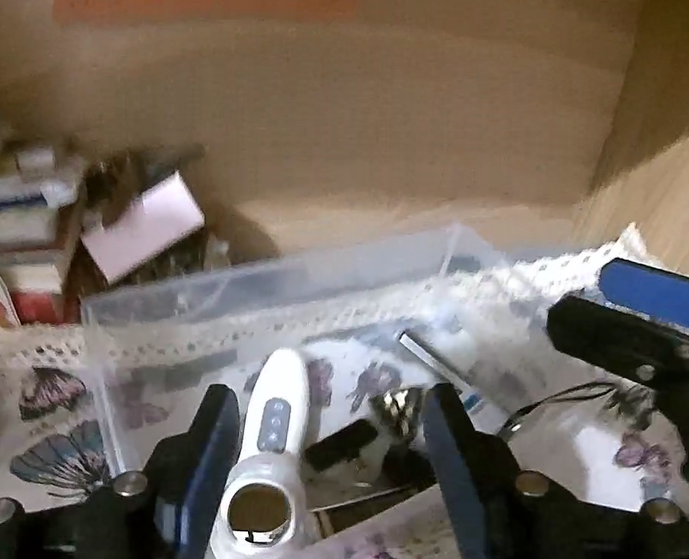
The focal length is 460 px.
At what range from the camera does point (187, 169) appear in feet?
1.042

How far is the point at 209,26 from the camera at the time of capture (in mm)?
261

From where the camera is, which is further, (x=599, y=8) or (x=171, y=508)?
(x=599, y=8)

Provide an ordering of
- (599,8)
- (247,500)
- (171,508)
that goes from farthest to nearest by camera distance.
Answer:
(599,8) > (247,500) > (171,508)

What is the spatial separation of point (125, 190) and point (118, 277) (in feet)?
0.183

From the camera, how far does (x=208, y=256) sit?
30.3 centimetres

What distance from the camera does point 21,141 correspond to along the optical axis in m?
0.239

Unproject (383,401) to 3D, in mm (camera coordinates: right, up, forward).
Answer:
(23, -72, 265)

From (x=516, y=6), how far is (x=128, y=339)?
0.385 metres

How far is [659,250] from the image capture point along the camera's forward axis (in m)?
0.397

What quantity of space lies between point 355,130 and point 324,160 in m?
0.035

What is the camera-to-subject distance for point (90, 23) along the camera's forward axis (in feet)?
0.748

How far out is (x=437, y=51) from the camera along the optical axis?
328 mm

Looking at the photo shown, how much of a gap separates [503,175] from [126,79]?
34.7 centimetres

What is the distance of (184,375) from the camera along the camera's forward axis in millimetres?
272

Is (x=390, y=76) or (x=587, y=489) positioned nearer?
(x=587, y=489)

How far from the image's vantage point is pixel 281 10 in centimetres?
27.2

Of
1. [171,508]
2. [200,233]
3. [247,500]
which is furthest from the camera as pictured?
[200,233]

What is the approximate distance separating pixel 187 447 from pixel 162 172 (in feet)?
0.700

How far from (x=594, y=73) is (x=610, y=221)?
0.165 metres

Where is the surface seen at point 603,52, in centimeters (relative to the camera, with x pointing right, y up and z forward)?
(26.3, 22.8, 37.2)

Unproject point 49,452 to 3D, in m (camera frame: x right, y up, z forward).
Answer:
(-0.160, -0.095, 0.202)

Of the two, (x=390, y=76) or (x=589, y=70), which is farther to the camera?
(x=589, y=70)
